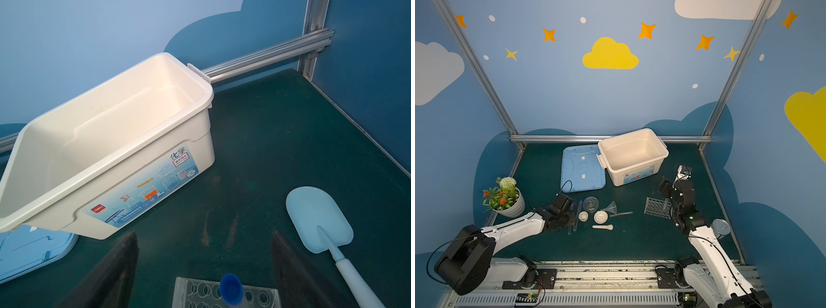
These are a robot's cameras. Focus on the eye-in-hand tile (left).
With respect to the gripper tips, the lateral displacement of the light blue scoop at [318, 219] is 0.182 m to the right.
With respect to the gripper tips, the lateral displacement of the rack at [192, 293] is 0.008 m to the left.
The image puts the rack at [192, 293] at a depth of 0.227 m.
